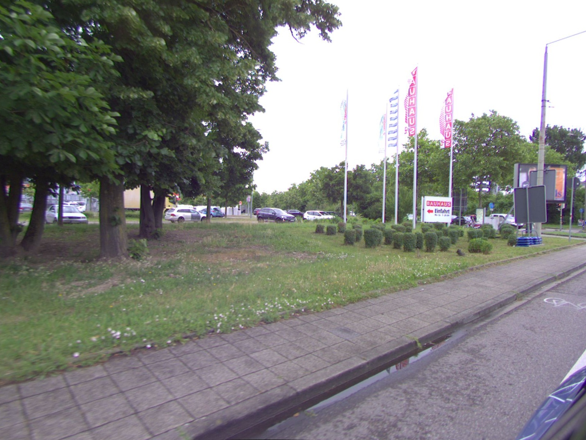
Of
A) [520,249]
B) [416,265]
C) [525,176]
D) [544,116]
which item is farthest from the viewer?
[525,176]

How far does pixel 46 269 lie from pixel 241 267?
4362mm

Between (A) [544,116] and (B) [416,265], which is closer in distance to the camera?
(B) [416,265]

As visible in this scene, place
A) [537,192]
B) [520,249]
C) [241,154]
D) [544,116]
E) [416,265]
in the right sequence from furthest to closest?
[241,154], [544,116], [537,192], [520,249], [416,265]

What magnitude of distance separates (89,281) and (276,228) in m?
15.1

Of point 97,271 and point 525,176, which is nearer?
point 97,271

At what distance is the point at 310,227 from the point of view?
23.5m

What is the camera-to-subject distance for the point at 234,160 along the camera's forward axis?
24.3 m

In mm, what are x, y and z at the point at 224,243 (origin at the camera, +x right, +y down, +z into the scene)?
(-2587, 862, 13568)

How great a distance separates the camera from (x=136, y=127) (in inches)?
300

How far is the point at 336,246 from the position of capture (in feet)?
46.8

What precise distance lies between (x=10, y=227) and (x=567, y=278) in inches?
597

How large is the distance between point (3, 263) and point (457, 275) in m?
10.2

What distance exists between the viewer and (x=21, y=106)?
5063mm

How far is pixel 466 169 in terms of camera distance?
41898mm

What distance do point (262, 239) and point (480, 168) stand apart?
108 feet

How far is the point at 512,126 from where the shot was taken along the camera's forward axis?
41.7m

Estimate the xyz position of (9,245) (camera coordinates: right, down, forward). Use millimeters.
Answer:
(-6990, 610, 8517)

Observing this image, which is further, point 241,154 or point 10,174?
point 241,154

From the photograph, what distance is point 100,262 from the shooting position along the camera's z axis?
7872 millimetres

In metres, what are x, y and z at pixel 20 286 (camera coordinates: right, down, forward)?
(-4.66, 1.10, 5.93)

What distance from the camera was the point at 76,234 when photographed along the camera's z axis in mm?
15389

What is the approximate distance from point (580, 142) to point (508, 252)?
218 ft
